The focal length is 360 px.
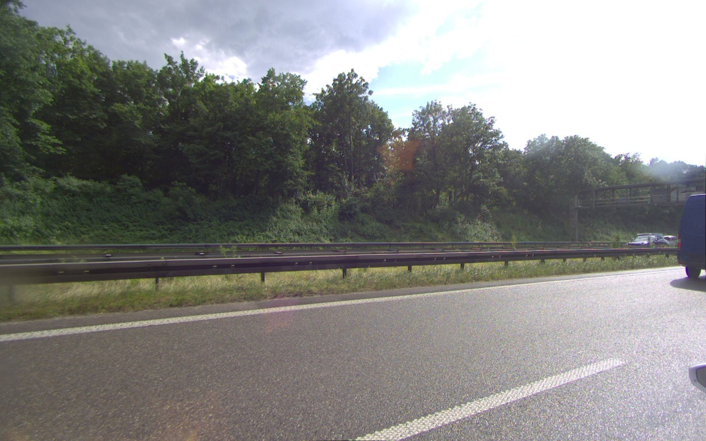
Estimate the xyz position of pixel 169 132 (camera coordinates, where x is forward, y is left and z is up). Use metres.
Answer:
(38.45, 19.78, 9.31)

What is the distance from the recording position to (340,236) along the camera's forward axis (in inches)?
1391

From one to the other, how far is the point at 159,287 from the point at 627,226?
286 ft

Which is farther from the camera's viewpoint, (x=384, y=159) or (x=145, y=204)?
(x=384, y=159)

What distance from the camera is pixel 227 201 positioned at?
3358 centimetres

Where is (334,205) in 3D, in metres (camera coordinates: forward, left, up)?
(38.91, 2.28, 1.76)

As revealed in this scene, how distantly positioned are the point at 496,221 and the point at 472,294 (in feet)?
155

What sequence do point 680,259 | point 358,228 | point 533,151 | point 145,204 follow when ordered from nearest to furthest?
point 680,259 < point 145,204 < point 358,228 < point 533,151

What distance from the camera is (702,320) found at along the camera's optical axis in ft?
19.8

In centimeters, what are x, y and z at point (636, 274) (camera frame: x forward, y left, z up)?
(1198, -930, -163)

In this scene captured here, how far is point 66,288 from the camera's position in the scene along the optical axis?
21.6 feet

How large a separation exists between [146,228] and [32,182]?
9.21m

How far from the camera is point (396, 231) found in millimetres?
39514

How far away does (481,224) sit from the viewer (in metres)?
48.2

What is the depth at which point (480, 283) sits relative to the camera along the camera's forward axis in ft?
30.9

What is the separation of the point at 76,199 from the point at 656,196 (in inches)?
2514

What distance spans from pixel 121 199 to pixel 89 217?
122 inches

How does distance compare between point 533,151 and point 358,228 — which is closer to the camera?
point 358,228

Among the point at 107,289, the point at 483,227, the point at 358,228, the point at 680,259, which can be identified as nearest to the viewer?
the point at 107,289

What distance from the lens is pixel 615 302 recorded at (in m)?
7.23

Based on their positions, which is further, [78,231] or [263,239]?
[263,239]

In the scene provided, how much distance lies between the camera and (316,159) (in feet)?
171

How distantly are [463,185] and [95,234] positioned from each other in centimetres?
4386
